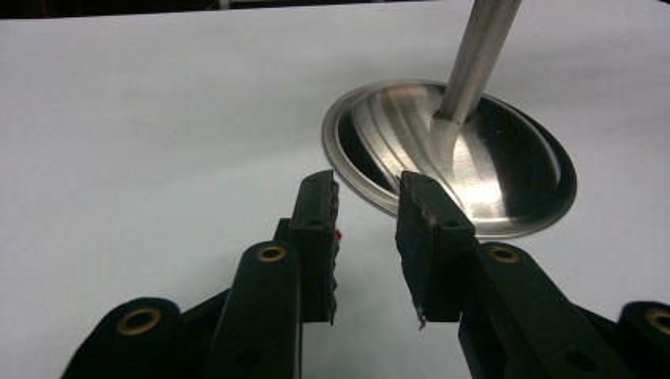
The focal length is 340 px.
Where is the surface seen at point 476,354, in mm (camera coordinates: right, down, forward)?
(28, 33, 68)

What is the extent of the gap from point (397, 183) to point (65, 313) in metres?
0.143

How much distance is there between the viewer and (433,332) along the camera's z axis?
124mm

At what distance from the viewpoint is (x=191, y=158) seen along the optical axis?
0.180 m

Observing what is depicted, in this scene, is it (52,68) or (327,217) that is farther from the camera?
(52,68)

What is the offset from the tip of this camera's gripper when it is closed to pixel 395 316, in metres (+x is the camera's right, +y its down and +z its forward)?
(0.013, 0.045, 0.015)

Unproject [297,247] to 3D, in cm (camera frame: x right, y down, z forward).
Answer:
(-0.8, 1.3, 7.6)

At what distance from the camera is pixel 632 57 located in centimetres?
34.0

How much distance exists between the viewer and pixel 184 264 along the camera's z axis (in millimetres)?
135

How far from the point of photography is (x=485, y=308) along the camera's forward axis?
0.206 ft

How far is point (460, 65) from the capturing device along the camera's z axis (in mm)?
172

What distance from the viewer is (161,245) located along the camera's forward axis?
140 mm

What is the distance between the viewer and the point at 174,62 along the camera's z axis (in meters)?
0.253

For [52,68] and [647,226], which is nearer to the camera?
[647,226]

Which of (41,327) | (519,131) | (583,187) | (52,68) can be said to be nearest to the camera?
(41,327)

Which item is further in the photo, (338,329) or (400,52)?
(400,52)

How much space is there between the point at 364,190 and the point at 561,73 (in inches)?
9.68

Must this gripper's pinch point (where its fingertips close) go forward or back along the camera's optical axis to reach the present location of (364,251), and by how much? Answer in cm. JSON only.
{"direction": "forward", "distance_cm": 3.5}

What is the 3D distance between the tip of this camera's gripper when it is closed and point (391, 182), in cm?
6.2

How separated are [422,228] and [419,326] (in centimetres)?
6.0

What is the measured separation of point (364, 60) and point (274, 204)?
17.3 centimetres

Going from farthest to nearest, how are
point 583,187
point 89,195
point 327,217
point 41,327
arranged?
1. point 583,187
2. point 89,195
3. point 41,327
4. point 327,217

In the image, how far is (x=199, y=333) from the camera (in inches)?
2.57

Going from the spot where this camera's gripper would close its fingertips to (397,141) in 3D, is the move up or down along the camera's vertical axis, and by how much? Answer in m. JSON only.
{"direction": "up", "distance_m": 0.029}

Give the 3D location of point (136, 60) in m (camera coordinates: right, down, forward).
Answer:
(-0.146, -0.095, 0.251)

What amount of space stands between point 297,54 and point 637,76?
304 millimetres

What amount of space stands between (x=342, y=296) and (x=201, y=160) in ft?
0.339
